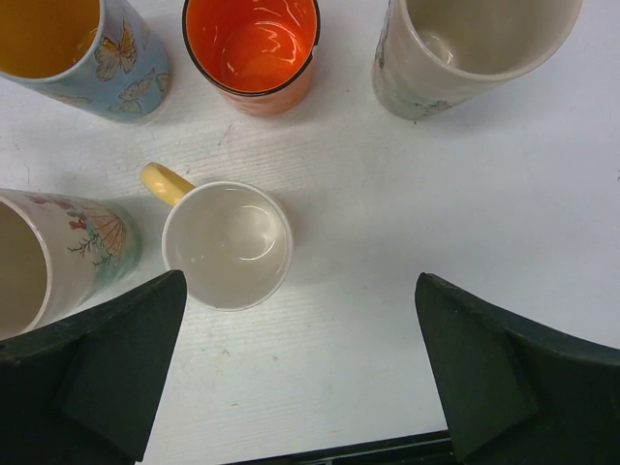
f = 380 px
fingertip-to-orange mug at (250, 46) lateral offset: 4cm left.
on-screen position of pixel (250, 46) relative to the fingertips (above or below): Above.
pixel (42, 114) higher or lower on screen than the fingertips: Higher.
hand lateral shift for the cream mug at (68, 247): 13cm left.
